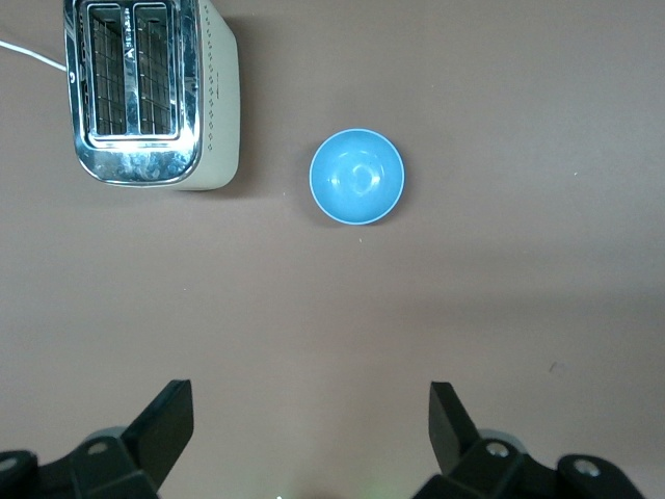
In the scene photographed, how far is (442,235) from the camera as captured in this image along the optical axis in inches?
24.80

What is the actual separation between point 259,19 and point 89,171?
335 millimetres

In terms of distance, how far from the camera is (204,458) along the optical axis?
698 millimetres

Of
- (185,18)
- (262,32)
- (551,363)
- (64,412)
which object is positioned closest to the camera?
(185,18)

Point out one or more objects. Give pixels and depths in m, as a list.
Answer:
- table (310, 387): 0.672 m

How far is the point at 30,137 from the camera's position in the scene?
2.093ft

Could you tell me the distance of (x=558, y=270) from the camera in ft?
2.059

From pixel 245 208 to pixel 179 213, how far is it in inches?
4.27

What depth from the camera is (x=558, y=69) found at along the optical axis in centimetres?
58.9

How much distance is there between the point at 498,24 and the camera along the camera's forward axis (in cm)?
58.5

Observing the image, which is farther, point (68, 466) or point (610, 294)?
point (610, 294)

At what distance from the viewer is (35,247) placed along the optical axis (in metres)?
0.662

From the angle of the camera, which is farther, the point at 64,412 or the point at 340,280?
the point at 64,412

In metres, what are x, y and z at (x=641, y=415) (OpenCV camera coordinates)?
(0.499, 0.263, 0.652)

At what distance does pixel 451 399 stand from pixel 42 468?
0.392 feet

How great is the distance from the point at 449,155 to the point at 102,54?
47.9 cm

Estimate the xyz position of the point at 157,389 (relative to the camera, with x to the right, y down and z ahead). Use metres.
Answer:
(-0.305, 0.232, 0.685)

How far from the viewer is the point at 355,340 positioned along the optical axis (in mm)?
658
